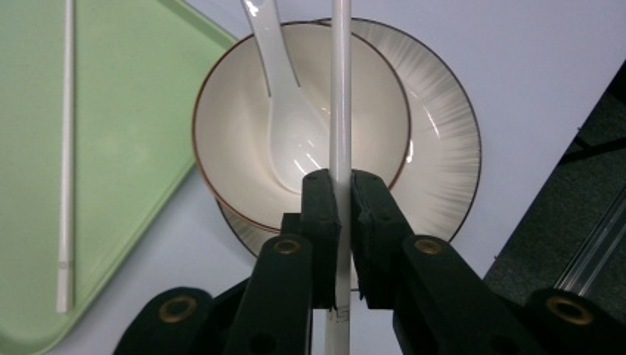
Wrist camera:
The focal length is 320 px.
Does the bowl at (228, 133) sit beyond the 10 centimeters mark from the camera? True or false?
True

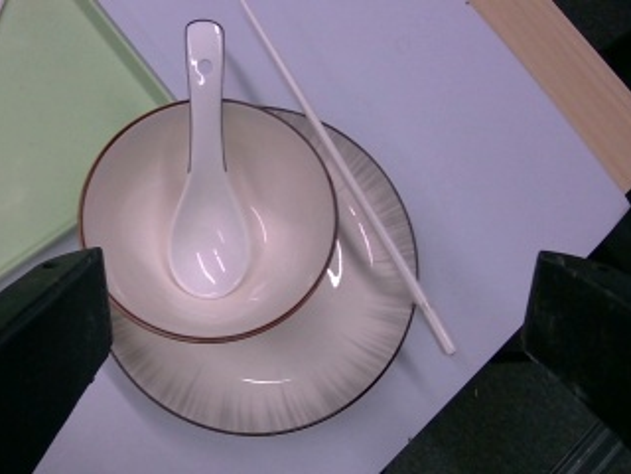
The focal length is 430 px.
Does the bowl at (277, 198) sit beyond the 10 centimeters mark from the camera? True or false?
True

